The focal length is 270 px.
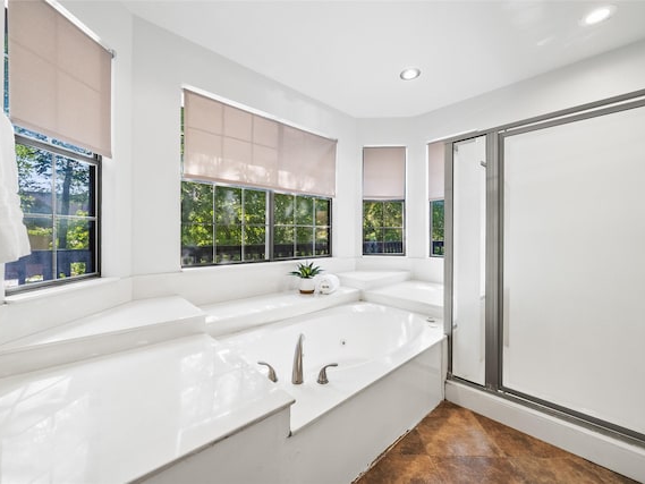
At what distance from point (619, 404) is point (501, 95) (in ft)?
8.93

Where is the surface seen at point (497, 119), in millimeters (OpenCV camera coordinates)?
(1811, -1269, 2860)

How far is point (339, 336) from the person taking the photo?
99.6 inches

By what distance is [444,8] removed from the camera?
1814 millimetres

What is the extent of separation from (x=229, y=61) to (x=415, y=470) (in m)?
3.25

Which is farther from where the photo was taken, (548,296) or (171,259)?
(171,259)

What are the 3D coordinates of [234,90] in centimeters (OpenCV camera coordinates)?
(-79, -136, 244)

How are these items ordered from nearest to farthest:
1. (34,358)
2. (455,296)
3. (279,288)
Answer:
(34,358), (455,296), (279,288)

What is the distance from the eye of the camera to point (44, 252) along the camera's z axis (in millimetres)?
1533

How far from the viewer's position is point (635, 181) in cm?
144

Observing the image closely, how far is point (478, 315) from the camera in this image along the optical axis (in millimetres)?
1959

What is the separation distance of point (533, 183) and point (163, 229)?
2.59 metres

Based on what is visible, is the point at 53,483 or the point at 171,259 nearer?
the point at 53,483

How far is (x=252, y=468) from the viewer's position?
0.93m

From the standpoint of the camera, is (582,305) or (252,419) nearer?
(252,419)

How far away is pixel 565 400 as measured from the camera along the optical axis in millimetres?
1638

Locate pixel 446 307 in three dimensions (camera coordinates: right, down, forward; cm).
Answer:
(96, 51, 213)

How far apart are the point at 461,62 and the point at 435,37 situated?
47cm

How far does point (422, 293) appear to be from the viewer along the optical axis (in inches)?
114

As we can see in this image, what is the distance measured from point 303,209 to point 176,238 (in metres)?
1.50

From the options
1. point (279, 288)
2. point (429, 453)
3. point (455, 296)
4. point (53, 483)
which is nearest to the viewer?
point (53, 483)

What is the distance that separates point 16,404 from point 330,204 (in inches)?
117

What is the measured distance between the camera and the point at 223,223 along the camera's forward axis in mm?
2551
